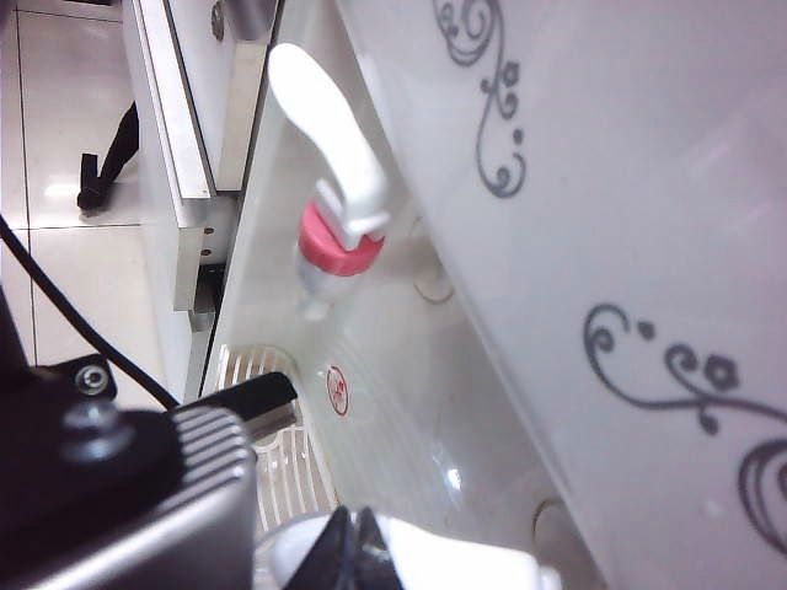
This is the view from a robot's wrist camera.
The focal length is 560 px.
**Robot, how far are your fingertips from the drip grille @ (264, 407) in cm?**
5.7

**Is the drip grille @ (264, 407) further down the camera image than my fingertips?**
No.

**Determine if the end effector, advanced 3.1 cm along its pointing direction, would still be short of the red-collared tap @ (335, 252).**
Yes.

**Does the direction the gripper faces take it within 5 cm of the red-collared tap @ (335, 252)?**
Yes.

